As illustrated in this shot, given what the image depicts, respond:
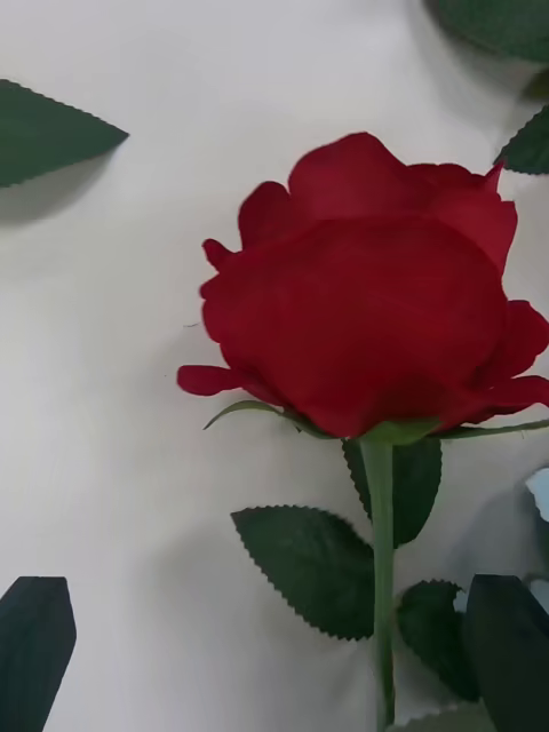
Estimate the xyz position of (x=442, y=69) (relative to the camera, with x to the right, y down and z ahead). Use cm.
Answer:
(6.3, -11.0, 16.4)

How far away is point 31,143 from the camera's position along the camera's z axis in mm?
140

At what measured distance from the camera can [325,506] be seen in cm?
15.5

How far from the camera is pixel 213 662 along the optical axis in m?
0.15

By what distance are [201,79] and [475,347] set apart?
132mm

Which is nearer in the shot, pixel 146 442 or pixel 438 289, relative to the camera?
pixel 438 289

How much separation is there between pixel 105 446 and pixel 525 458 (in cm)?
15.0

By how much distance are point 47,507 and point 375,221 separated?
13.3 centimetres

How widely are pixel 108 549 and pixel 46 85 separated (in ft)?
0.51

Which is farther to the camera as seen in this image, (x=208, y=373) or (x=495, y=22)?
(x=495, y=22)

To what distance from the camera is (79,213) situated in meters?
0.15

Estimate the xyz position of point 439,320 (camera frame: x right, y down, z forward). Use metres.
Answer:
(0.032, -0.009, 0.084)

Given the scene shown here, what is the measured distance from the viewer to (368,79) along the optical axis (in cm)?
16.1

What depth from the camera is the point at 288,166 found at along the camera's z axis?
0.16 metres

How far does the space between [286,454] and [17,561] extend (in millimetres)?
93

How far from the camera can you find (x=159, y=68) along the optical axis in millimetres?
152

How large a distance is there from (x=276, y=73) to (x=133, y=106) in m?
0.05

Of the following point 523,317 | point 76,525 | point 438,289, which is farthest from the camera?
point 76,525

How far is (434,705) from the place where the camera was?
15.7 cm

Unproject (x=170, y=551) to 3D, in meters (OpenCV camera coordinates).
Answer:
(-0.034, 0.062, 0.149)

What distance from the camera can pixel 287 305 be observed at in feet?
0.30

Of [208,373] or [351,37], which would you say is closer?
[208,373]

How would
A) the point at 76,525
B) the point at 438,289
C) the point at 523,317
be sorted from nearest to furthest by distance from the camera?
the point at 438,289 → the point at 523,317 → the point at 76,525
